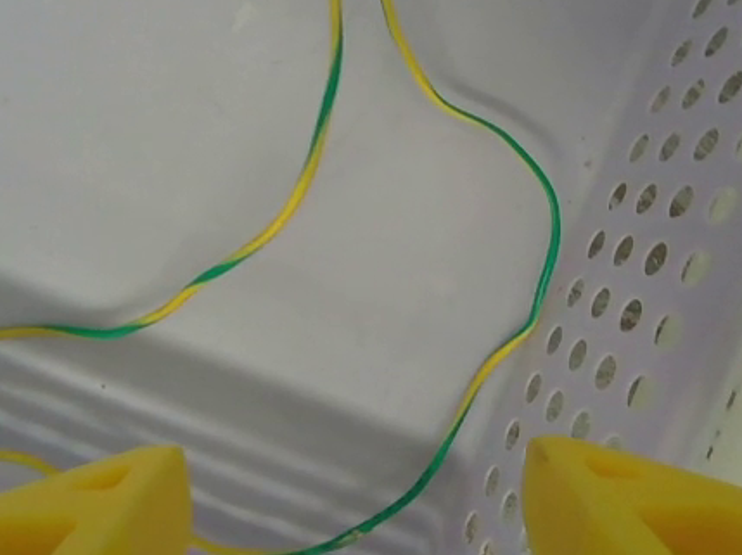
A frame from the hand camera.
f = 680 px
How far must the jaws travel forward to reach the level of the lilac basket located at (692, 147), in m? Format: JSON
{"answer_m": 0.081}

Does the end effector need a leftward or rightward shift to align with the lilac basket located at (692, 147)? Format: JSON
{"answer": "right"}

